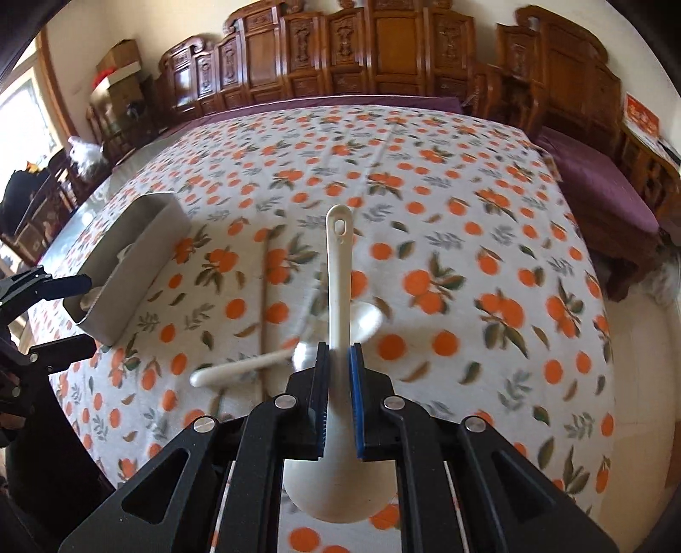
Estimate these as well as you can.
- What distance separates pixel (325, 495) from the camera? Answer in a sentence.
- The depth is 3.4 inches.
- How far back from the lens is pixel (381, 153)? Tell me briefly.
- 14.0 inches.
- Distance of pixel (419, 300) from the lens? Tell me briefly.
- Estimated at 8.1 inches.
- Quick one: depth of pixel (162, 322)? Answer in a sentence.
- It's 8.9 inches away.
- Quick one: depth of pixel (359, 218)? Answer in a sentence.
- It's 10.7 inches away.
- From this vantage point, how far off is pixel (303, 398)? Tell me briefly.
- 3.3 inches or so.
